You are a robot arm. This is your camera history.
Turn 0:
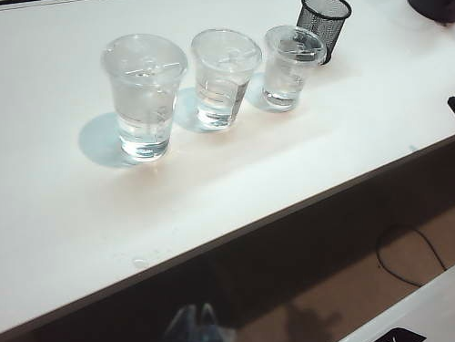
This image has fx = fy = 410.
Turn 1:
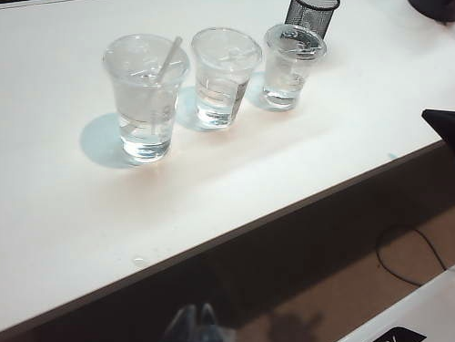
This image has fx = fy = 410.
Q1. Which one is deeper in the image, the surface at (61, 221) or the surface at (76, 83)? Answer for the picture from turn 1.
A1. the surface at (76, 83)

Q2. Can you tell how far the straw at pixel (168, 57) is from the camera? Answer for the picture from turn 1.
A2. 0.484 m

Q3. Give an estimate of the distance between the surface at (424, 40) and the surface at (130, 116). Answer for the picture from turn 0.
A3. 0.736 m

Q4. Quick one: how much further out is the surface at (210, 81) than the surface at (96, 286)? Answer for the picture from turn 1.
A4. 0.100 m

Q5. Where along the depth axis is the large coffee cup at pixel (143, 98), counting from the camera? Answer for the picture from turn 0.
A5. 0.470 m

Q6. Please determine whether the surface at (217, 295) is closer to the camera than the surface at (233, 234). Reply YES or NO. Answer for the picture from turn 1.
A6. NO

